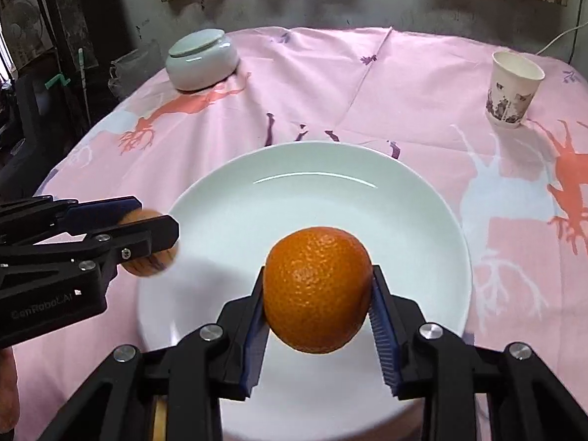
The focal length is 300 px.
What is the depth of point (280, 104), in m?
0.41
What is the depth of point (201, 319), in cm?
21.3
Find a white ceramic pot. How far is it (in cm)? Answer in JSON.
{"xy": [201, 59], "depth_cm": 45.1}
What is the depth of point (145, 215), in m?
0.16
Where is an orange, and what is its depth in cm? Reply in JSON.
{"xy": [319, 271], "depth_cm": 9.7}
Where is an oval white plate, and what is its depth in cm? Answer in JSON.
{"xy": [278, 190], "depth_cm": 28.9}
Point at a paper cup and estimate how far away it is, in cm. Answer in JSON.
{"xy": [517, 76], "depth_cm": 27.5}
